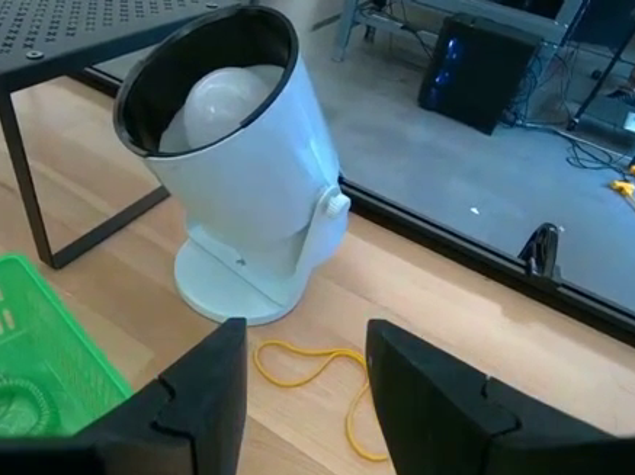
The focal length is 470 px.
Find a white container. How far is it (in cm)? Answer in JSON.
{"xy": [240, 166], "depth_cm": 23.6}
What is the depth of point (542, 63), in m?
2.457
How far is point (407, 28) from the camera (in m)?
2.911
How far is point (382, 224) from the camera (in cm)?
45.6
